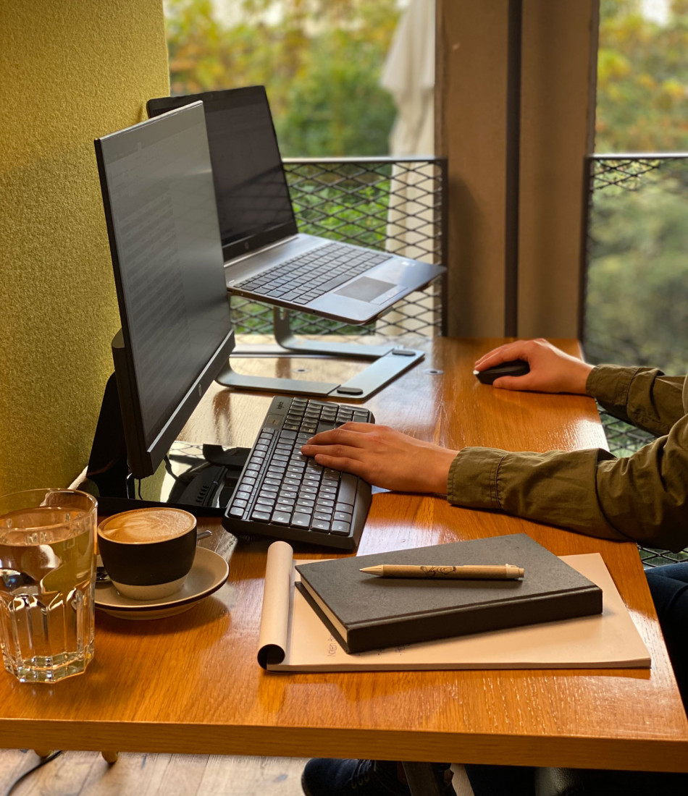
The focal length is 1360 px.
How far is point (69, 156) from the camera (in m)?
1.431
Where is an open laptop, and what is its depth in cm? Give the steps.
Location: (274, 222)
Edges: (178, 98), (369, 320)
Apparent span = sqrt((369 - 178)^2 + (320 - 98)^2) = 293 px
Physical span: about 39.2 cm
Depth = focal length * physical span / apparent span = 1360 * 39.2 / 293 = 182.0 cm
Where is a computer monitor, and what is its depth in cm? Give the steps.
Location: (162, 280)
Edges: (150, 475), (166, 114)
Apparent span = sqrt((166 - 150)^2 + (475 - 114)^2) = 361 px
Physical span: about 34.5 cm
Depth = focal length * physical span / apparent span = 1360 * 34.5 / 361 = 130.0 cm
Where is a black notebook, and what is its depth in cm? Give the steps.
Location: (445, 600)
Edges: (311, 603), (600, 588)
Apparent span = sqrt((600 - 311)^2 + (603 - 588)^2) = 289 px
Physical span: about 23.6 cm
Depth = focal length * physical span / apparent span = 1360 * 23.6 / 289 = 111.1 cm
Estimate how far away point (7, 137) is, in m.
1.281
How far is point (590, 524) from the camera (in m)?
1.259
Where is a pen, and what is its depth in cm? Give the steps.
Location: (447, 572)
Edges: (360, 570), (522, 573)
Apparent span = sqrt((522 - 360)^2 + (573 - 570)^2) = 162 px
Physical span: about 13.5 cm
Depth = focal length * physical span / apparent span = 1360 * 13.5 / 162 = 113.3 cm
